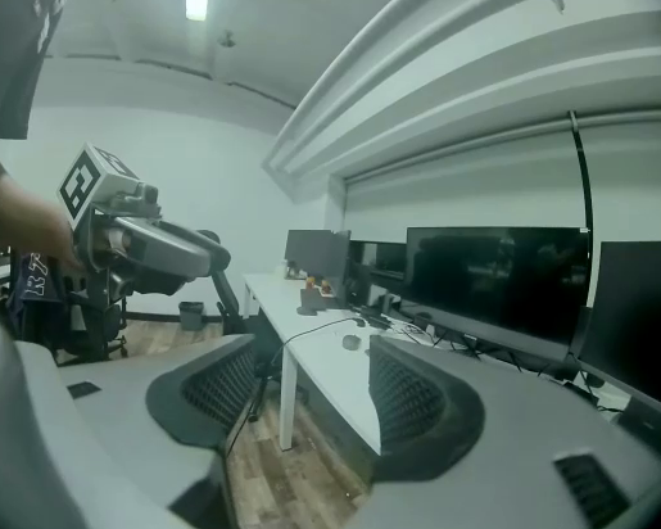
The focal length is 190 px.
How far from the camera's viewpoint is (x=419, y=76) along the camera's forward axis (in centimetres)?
74.3

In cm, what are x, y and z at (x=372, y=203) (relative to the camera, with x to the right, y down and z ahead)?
(36.2, -50.6, 157.1)

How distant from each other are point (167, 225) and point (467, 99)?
1.271 m

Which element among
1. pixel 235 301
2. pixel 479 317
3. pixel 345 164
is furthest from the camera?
pixel 345 164

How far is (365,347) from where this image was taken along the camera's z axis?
70.6 cm

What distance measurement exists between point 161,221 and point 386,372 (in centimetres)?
25.5

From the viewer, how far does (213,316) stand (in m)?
2.097

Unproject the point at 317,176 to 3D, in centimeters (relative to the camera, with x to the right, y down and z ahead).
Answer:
(-12.9, -95.1, 196.5)

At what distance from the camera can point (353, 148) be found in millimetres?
1473

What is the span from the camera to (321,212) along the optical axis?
6.139 feet

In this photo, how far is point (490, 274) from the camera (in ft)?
1.718

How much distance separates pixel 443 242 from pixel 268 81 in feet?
9.635

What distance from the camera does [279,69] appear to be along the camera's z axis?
1.674 m

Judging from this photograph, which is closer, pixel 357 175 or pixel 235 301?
pixel 235 301

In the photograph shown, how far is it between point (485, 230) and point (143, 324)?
2921mm

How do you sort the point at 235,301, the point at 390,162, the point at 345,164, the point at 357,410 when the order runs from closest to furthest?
the point at 357,410 < the point at 235,301 < the point at 390,162 < the point at 345,164

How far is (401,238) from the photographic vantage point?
52.54 inches

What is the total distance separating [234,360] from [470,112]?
47.66 inches

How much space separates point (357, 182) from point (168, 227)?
5.835 feet

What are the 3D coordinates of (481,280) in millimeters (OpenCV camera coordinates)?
(484, 60, 548)

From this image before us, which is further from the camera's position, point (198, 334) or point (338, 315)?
point (198, 334)

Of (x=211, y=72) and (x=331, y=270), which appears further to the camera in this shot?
(x=211, y=72)

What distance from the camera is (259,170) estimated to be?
214.4 cm
